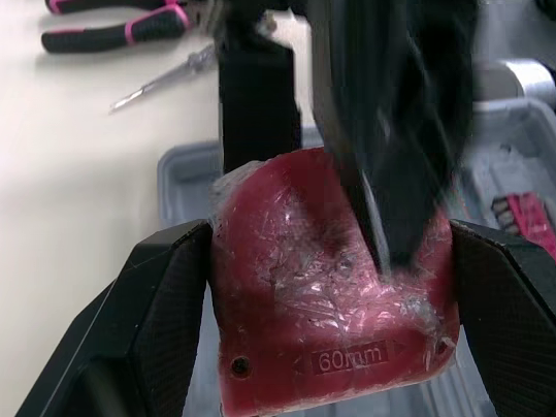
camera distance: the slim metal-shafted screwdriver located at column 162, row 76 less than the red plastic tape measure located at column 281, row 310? No
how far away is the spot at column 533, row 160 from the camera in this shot 25.0cm
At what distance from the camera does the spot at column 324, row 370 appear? 8.7cm
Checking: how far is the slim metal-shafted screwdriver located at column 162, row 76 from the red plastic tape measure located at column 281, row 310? 23.2cm
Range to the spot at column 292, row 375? 8.7cm
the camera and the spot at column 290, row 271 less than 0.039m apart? No
